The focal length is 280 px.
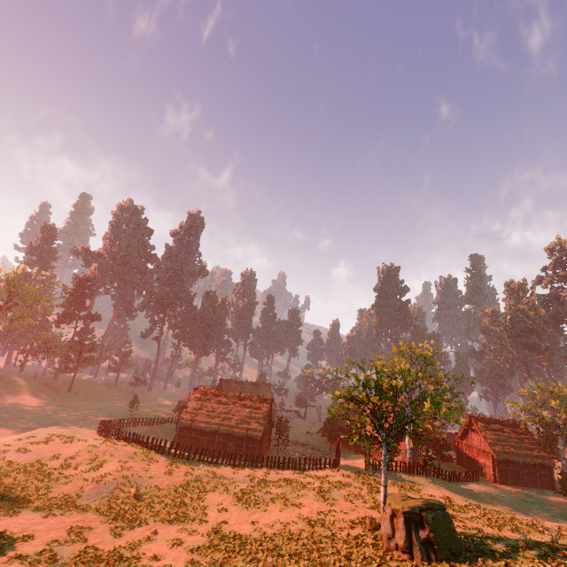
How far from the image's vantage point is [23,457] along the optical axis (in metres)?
23.7

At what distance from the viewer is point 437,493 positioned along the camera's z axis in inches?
1143

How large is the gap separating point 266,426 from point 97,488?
26011mm

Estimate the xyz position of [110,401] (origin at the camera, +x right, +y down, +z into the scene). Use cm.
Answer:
(-3662, 2501, 5994)

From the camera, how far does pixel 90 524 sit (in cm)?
1700

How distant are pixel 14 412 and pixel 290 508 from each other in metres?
46.2

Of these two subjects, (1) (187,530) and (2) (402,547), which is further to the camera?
(1) (187,530)

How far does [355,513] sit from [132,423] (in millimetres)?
38556

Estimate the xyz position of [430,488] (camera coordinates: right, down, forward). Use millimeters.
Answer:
(15758, 22042, 30469)

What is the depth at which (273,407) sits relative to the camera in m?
63.0

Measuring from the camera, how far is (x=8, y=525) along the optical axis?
1559 centimetres

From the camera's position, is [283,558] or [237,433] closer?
[283,558]

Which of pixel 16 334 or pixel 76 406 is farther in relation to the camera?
pixel 16 334

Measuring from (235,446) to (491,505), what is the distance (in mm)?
30054

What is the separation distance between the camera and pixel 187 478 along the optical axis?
24641 millimetres

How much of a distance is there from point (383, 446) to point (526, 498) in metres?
30.5

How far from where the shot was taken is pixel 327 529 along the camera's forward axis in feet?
58.1

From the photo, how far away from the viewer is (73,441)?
2730cm

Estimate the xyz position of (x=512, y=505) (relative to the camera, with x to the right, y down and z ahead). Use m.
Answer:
(25.11, 24.33, 31.08)

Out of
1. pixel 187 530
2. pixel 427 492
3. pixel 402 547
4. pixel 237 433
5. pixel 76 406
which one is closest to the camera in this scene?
pixel 402 547

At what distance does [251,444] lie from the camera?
127ft

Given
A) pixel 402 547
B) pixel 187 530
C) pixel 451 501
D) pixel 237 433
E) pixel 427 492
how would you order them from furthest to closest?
pixel 237 433 > pixel 427 492 > pixel 451 501 > pixel 187 530 > pixel 402 547

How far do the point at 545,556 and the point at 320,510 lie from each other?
41.8ft
